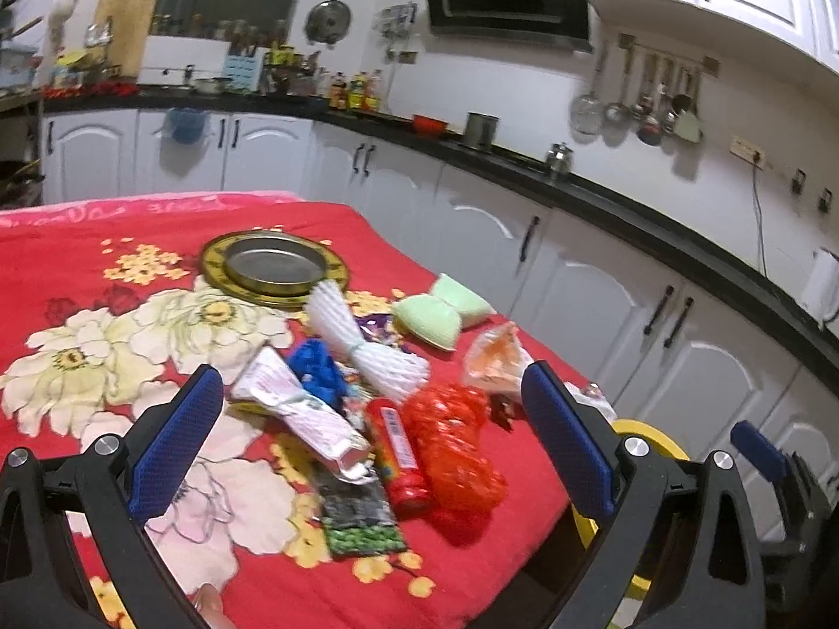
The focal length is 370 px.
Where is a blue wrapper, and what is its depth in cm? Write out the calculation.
Position in the image: (318, 368)
Edges: (300, 345), (343, 409)
Span in the image = sqrt((343 - 300)^2 + (409 - 345)^2) = 77 px
True span ≈ 6.2 cm
Distance from the camera = focal length * true span / span in the image = 370 * 6.2 / 77 = 29.8 cm
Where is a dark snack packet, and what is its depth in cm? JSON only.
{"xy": [359, 510], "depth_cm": 19.2}
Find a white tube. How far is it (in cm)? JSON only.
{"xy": [303, 404], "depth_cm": 24.4}
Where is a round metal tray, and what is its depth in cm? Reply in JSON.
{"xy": [273, 267], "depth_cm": 47.2}
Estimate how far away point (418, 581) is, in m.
0.161
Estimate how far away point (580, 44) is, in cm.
104.5
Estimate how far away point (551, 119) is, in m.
1.288
